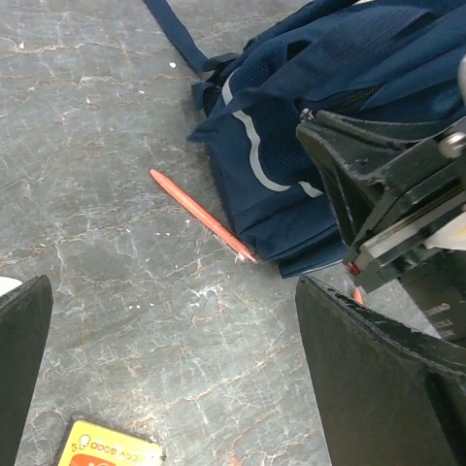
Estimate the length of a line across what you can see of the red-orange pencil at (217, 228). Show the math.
Real span ≈ 14.7 cm
Edges: (150, 170), (257, 262)
Span in pixels = √((257 - 150)² + (262 - 170)²) = 141 px
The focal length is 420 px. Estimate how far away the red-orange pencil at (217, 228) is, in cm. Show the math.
Depth = focal length × real span / span in pixels = 420 × 14.7 / 141 = 43.8 cm
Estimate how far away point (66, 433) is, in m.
0.344
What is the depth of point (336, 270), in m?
0.492
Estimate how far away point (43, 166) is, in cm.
38.5
